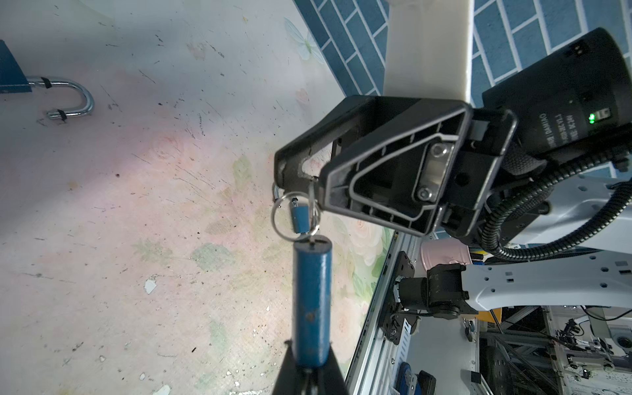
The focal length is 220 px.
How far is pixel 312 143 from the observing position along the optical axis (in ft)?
0.32

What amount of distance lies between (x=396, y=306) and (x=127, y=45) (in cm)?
57.8

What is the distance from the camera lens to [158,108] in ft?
0.84

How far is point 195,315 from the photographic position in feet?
0.78

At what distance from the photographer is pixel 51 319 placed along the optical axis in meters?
0.17

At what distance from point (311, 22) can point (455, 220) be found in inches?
24.80

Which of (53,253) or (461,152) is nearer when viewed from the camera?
(461,152)

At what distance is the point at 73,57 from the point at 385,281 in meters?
0.55

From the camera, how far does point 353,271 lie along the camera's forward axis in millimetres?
424

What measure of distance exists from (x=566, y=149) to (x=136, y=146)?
347 millimetres

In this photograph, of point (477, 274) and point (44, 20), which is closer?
point (44, 20)

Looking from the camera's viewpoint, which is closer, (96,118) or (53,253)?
(53,253)

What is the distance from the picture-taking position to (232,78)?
33.3 centimetres

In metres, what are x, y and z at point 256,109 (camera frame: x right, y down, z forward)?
(-0.081, -0.156, 0.350)

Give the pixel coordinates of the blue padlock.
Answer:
(313,300)

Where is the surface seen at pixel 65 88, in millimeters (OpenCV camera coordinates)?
(-225, -112, 206)

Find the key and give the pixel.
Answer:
(313, 205)

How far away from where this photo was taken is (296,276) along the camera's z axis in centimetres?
7.1

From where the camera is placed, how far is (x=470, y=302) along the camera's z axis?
373mm
